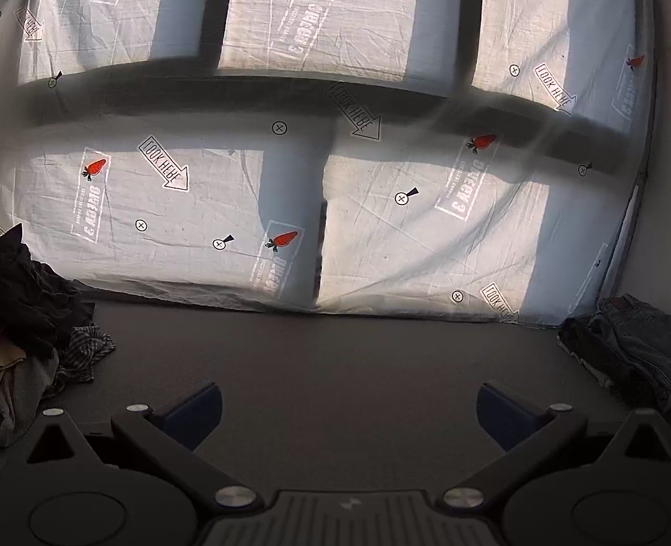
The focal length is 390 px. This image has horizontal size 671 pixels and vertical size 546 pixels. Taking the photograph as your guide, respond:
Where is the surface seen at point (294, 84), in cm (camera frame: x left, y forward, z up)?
(8.6, 72.0, 38.4)

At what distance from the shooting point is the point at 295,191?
2.629 ft

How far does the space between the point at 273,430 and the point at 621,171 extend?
100.7 centimetres

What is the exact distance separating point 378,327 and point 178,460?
2.627 ft

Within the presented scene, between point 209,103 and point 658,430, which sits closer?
point 658,430

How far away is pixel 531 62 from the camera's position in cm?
69.3

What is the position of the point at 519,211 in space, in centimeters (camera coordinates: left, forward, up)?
(-43.1, 82.8, 14.9)

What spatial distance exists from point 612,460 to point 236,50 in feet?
2.78

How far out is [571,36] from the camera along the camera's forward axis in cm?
66.3

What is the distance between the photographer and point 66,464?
2.31 inches

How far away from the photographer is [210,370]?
624mm

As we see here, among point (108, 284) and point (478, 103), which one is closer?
point (478, 103)

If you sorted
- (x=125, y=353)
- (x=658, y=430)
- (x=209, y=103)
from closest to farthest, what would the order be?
(x=658, y=430) → (x=125, y=353) → (x=209, y=103)

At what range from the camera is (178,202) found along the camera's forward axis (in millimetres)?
797

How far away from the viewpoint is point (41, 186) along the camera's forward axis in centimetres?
74.7

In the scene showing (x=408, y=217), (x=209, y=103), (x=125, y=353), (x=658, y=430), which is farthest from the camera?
(x=408, y=217)

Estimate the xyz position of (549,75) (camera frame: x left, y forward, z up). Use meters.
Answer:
(-0.484, 0.702, 0.461)

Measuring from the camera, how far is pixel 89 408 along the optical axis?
1.519 feet

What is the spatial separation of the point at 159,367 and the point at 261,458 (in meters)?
0.27

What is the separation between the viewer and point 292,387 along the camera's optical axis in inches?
23.99

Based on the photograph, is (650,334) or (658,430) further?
(650,334)

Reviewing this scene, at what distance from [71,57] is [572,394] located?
1323mm

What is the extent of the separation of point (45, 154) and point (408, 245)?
0.92m
